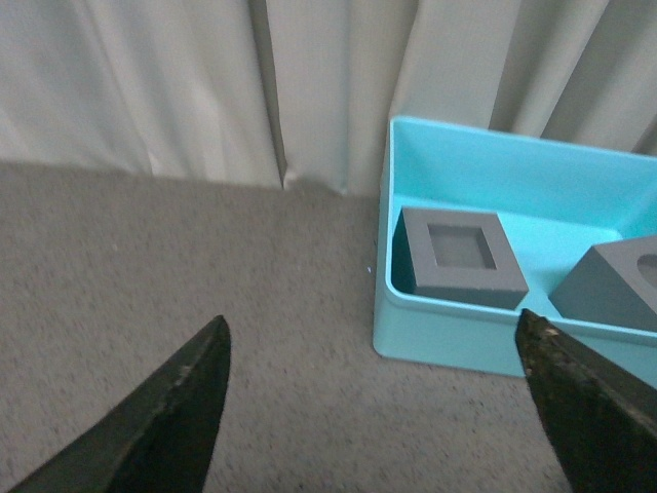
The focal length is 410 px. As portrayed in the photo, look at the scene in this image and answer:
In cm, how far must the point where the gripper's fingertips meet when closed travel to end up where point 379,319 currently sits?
22.8

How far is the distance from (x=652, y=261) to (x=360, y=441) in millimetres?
312

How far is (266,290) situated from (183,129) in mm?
216

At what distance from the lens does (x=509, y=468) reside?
0.309 m

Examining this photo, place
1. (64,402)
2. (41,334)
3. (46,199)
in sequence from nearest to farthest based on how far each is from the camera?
(64,402) → (41,334) → (46,199)

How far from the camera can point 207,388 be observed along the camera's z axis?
8.4cm

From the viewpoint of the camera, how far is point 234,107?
0.435 metres

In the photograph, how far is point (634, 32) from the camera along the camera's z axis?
0.384 metres

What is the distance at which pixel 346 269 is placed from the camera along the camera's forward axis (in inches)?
16.96

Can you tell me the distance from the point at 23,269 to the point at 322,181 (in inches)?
12.57

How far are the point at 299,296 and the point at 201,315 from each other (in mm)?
92

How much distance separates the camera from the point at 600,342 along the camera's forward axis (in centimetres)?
28.6

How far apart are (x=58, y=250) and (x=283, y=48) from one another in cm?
29.7

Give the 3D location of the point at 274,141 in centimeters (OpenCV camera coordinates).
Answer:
(-6.2, -13.0, 47.6)

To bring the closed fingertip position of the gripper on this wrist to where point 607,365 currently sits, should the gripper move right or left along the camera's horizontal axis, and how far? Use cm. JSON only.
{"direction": "right", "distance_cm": 4.4}

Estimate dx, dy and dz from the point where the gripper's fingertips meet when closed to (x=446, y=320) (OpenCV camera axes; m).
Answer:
(0.075, 0.030, 0.192)

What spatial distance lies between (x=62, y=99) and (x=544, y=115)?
0.514 metres

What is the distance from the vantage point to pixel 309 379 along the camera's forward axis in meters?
0.342

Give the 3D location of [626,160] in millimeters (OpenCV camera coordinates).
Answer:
(329, -102, 446)

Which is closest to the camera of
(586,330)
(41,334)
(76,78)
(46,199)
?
(586,330)

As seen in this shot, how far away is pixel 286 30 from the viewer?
0.354m

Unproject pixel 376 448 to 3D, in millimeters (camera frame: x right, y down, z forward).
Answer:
(37, 148, 310)

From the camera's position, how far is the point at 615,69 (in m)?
0.409

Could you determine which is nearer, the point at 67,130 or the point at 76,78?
the point at 76,78

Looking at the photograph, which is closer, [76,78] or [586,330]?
[586,330]

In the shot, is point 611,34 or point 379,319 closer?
point 379,319

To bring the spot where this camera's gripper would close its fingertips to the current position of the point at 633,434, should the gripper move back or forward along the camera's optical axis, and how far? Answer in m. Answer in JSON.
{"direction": "back", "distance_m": 0.035}
